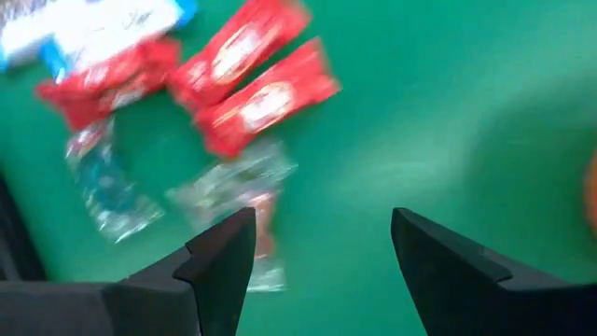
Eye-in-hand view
Q1. moving the red-wrapped candy at pixel (297, 84) right: does that increase its distance from the gripper? (yes/no)
A1. No.

Q2. Up or down in the image: which way must the red candy at pixel (268, 21) move to reach the red-wrapped candy at pixel (297, 84)?
A2. down

Q3. Tell me if the red candy at pixel (268, 21) is on the left or right side of the fingertips as seen in the image.
A3. left

Q4. would the gripper's fingertips end up short of the red candy at pixel (268, 21) after going 200 millimetres forward? (yes/no)
A4. No.

Q5. Moving forward 63 millimetres, would the gripper's fingertips go farther than the red-wrapped candy at pixel (297, 84)? (yes/no)
A5. No.

